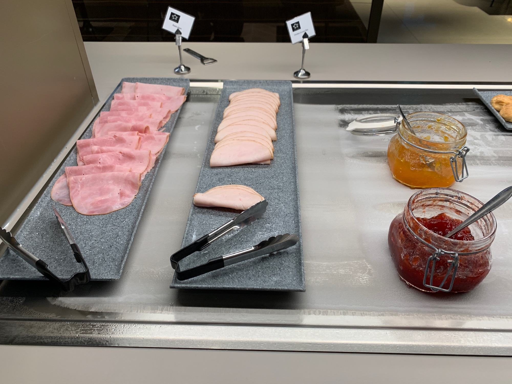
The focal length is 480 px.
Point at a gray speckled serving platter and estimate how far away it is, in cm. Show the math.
Pixel: (264, 226)
Edge pixels: (239, 287), (270, 82)
Size in the image = sqrt((270 - 239)^2 + (287 - 82)^2) = 207 px
Real size: about 30.0 cm
Distance = focal length * real size / size in the image = 480 * 30.0 / 207 = 69.6 cm
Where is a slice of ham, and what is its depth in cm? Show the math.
Pixel: (78, 171)
Edge pixels: (51, 192), (128, 167)
Size in the image = sqrt((128 - 51)^2 + (192 - 167)^2) = 81 px
Real size: about 12.7 cm
Distance = focal length * real size / size in the image = 480 * 12.7 / 81 = 75.3 cm
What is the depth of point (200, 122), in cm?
94.2
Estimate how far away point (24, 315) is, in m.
0.59
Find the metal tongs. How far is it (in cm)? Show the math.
Pixel: (235, 255)
Edge pixels: (172, 265), (294, 234)
Size in the image = sqrt((294 - 172)^2 + (265 - 234)^2) = 126 px
Real size: about 16.1 cm
Distance = focal length * real size / size in the image = 480 * 16.1 / 126 = 61.3 cm
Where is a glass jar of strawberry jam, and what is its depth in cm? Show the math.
Pixel: (436, 249)
Edge pixels: (409, 199), (474, 286)
Size in the image = sqrt((474 - 409)^2 + (286 - 199)^2) = 109 px
Real size: about 13.3 cm
Distance = focal length * real size / size in the image = 480 * 13.3 / 109 = 58.6 cm
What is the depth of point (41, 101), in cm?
80.1
